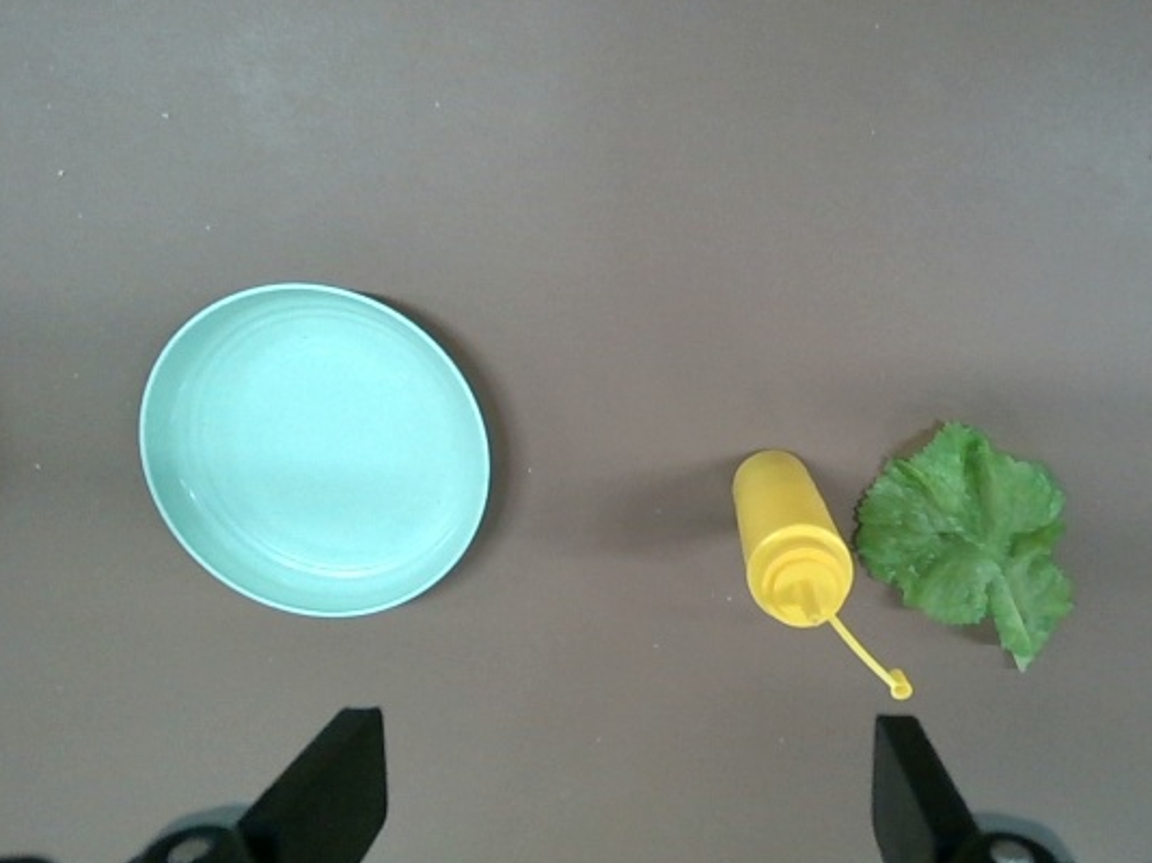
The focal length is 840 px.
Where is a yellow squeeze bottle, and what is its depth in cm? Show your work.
Pixel: (786, 533)
Edge pixels: (762, 610), (852, 564)
Size in pixels = sqrt((852 - 762)^2 + (610 - 564)^2) = 101 px
Physical size ≈ 4.5 cm
Distance = focal length * physical size / size in pixels = 840 * 4.5 / 101 = 37.4 cm
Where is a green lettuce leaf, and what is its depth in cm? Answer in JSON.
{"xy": [971, 533], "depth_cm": 50.6}
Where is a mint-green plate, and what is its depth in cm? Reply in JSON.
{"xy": [313, 447], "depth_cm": 49.1}
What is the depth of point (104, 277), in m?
0.47
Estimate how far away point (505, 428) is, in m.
0.49
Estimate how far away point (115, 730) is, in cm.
54.4
